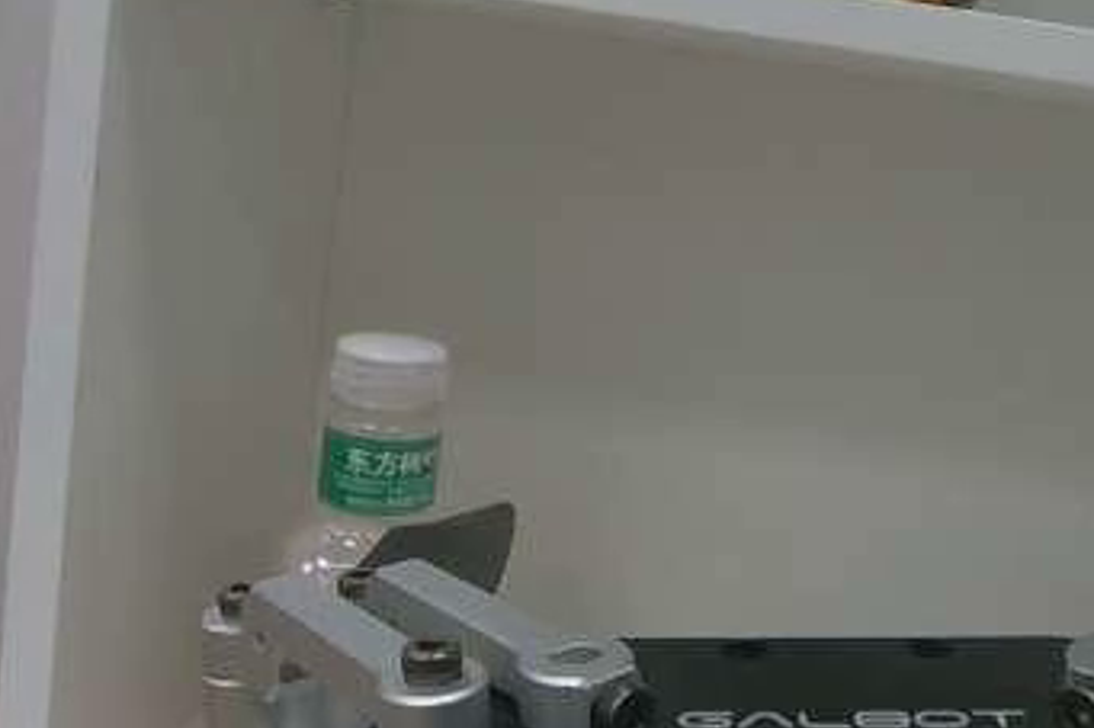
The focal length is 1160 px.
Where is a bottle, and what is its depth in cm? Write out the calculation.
Location: (389, 380)
Endpoints: (322, 447), (441, 473)
Size in pixels = √((441 - 322)² + (473 - 447)²) = 122 px
Real size ≈ 4.0 cm
Distance from the camera = focal length · real size / size in pixels = 1160 · 4.0 / 122 = 38.0 cm
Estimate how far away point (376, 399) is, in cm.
37.9
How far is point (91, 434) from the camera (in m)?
0.375
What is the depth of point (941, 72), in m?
0.373
